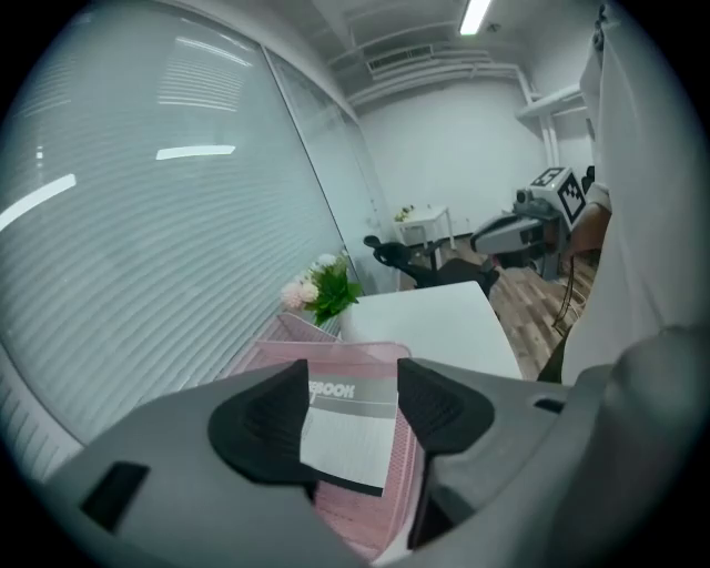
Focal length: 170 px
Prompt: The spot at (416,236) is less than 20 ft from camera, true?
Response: Yes

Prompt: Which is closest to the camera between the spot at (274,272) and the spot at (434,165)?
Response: The spot at (274,272)

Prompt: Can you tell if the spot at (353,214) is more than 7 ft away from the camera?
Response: No

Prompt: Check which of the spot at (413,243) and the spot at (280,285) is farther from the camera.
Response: The spot at (413,243)

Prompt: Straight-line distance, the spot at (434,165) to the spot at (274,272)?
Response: About 10.7 ft

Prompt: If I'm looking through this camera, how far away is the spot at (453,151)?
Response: About 7.2 ft

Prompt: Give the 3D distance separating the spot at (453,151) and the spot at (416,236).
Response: About 5.6 ft

